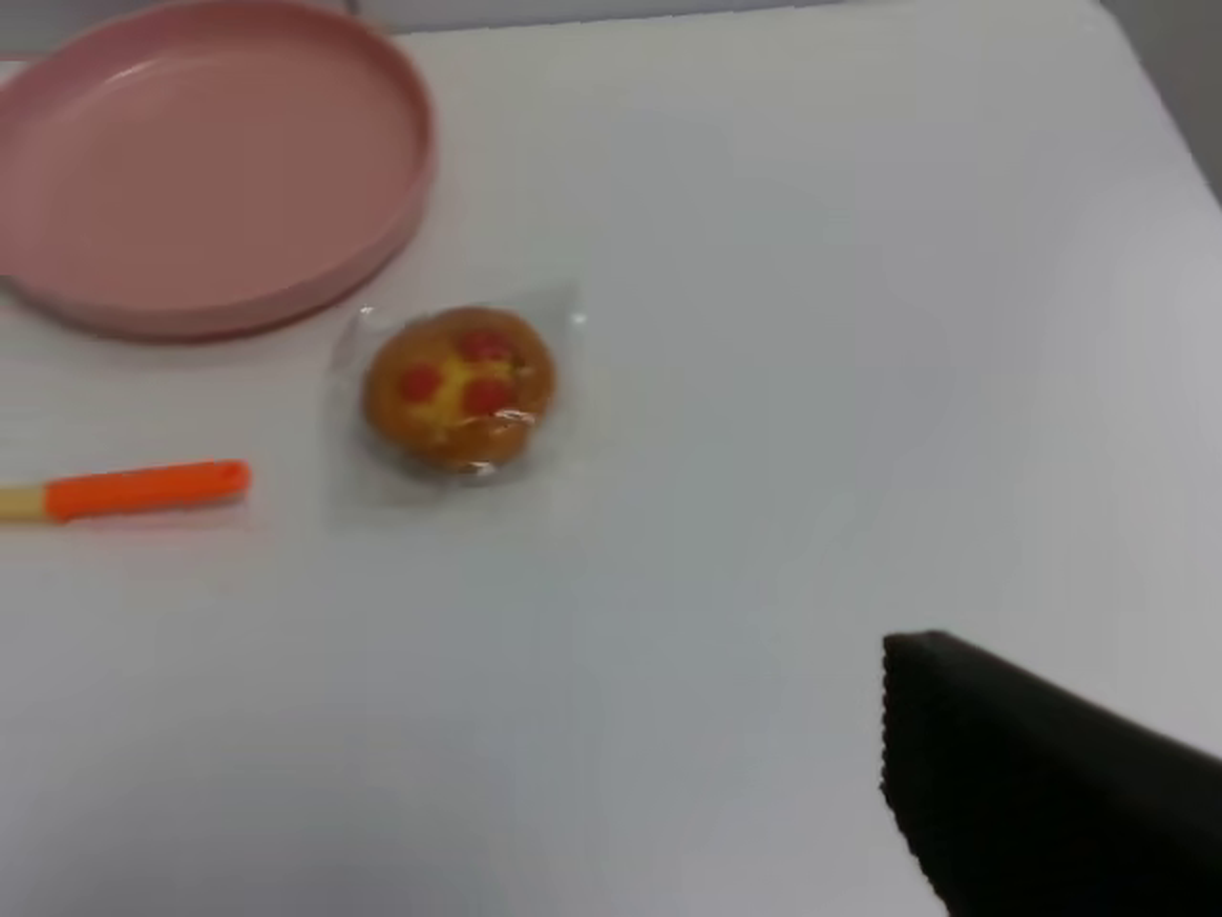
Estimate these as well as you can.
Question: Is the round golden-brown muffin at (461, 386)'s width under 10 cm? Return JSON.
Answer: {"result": true}

